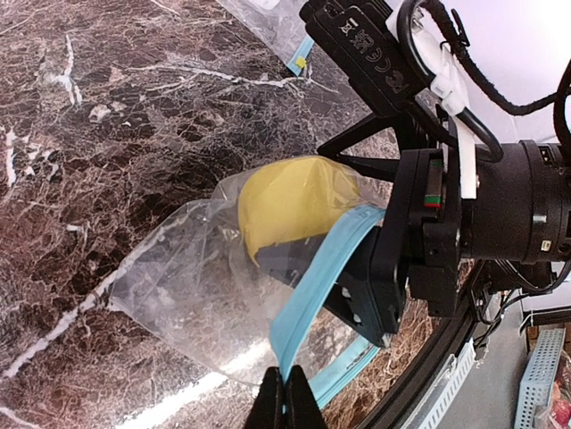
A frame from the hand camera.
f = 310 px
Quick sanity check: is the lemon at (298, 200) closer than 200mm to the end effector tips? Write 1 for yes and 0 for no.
1

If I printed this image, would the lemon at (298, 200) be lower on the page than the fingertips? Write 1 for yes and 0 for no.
0

